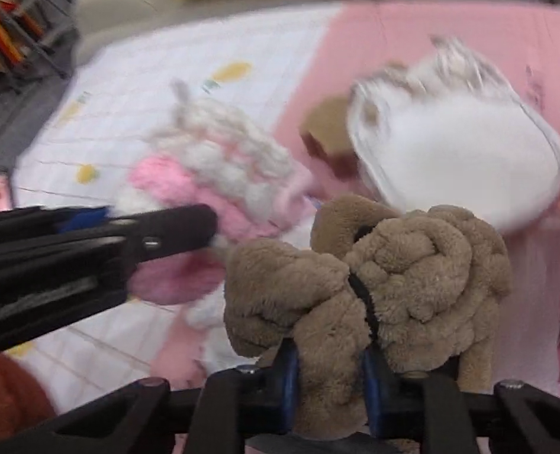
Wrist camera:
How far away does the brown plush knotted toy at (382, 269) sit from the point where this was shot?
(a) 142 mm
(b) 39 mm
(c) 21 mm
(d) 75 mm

a

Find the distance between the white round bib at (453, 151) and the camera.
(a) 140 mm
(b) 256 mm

b

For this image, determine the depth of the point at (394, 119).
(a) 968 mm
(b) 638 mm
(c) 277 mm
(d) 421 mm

c

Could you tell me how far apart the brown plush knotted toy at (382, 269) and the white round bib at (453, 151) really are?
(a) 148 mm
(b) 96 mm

a

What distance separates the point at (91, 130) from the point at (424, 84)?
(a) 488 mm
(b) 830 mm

a

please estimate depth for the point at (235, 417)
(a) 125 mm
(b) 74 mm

b

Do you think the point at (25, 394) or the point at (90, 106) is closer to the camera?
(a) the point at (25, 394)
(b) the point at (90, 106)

a

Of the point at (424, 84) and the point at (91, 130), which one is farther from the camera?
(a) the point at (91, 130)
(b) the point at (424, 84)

a

